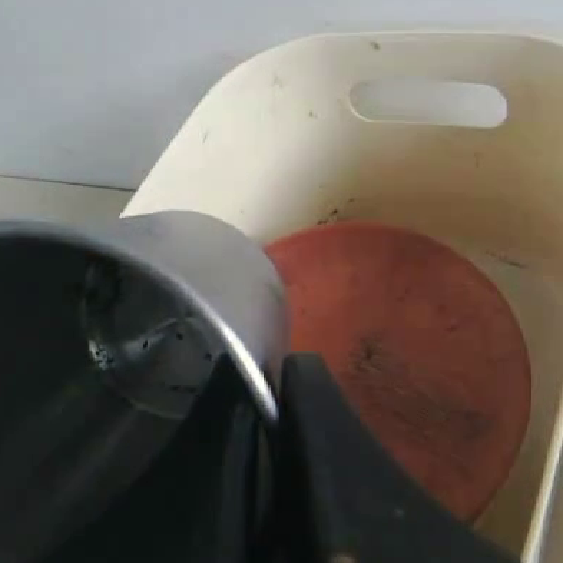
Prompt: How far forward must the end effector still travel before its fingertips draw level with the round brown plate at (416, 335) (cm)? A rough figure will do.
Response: 15

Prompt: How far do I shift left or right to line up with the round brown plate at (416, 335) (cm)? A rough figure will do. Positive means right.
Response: 6

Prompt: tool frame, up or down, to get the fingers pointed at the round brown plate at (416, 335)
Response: down

